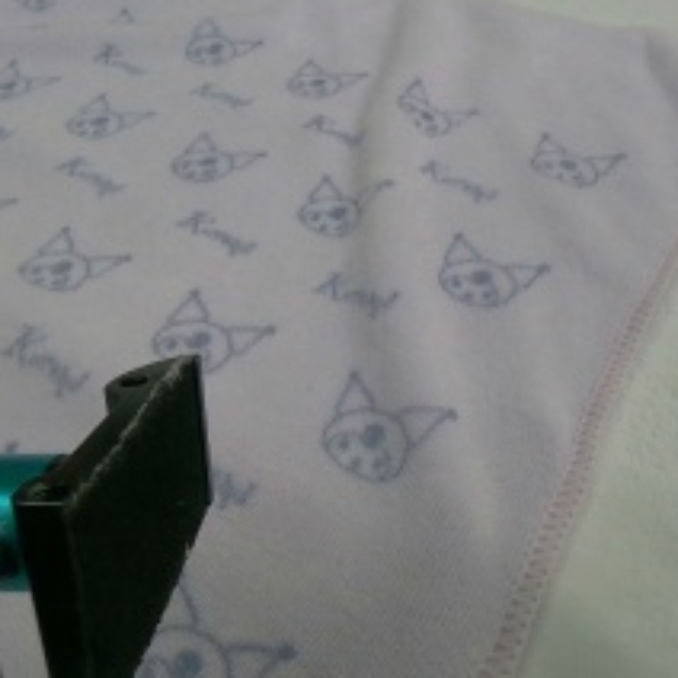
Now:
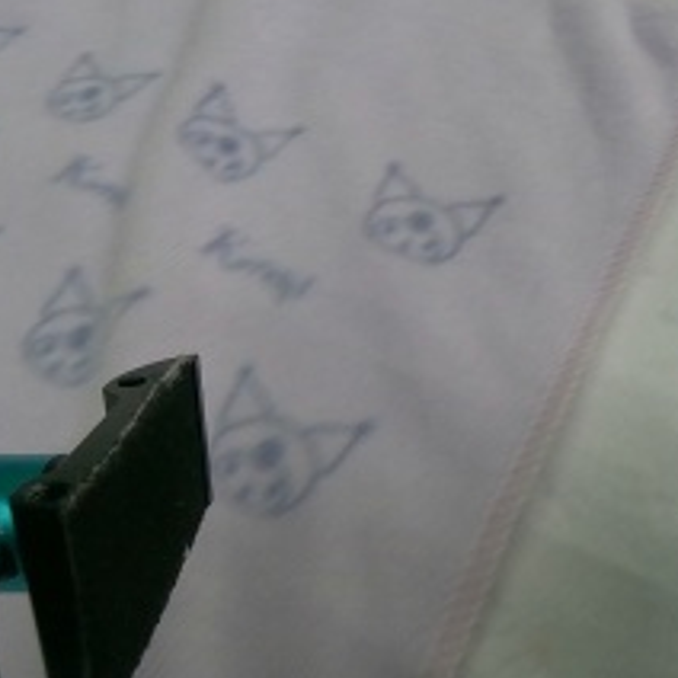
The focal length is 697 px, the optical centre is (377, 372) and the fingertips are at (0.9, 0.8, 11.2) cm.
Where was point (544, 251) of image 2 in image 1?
[657, 183]
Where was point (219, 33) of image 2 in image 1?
[410, 52]
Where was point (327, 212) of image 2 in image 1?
[502, 157]
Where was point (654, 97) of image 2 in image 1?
out of view
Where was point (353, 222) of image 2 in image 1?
[522, 162]
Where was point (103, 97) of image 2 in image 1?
[329, 85]
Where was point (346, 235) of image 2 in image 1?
[518, 168]
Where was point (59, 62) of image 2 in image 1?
[291, 63]
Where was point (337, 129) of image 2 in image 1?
[503, 112]
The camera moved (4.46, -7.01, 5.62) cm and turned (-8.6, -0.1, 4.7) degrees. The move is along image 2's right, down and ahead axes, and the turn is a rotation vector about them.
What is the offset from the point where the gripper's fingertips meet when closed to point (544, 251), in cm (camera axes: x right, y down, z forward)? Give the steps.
In image 1: (657, 183)
Lens distortion: small
With the camera's turn undone = (657, 183) rotated by (8.6, 0.1, -4.7) degrees = (653, 41)
Shift in y = 41 - 251 = -210 px
Pixels from centre = 41 - 372 = -331 px
Depth = (focal length × move down - pixels from centre × move ahead) / shift = (697 × (-7.01) - (-331) × 5.62) / (-210) = (-4885.97 - (-1860.22)) / (-210) = -3025.75 / (-210) = 14.4 cm
Right of the camera = (x - centre x) × depth / focal length = (544 - 377) × 14.4 / 697 = 3.5 cm
Down from the camera = (y - centre y) × depth / focal length = (251 - 372) × 14.4 / 697 = -2.5 cm
Offset = (right, down, depth) - fingertips = (3.5, -2.5, 14.4) - (0.9, 0.8, 11.2) = (2.6, -3.3, 3.2) cm
Between the fingers? no
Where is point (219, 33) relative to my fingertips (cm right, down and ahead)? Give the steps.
In image 1: (410, 52)
Lens distortion: small
With the camera's turn undone = (410, 52) rotated by (8.6, 0.1, -4.7) degrees = (381, -87)
Shift in x = 381 - 219 = 162 px
Pixels from centre = 381 - 377 = 4 px
Depth = (focal length × move right - pixels from centre × move ahead) / shift = (697 × 4.46 - 4 × 5.62) / 162 = (3108.62 - 22.48) / 162 = 3086.14 / 162 = 19.1 cm
Right of the camera = (x - centre x) × depth / focal length = (219 - 377) × 19.1 / 697 = -4.3 cm
Down from the camera = (y - centre y) × depth / focal length = (33 - 372) × 19.1 / 697 = -9.3 cm
Offset = (right, down, depth) - fingertips = (-4.3, -9.3, 19.1) - (0.9, 0.8, 11.2) = (-5.2, -10.1, 7.9) cm
Between the fingers? no
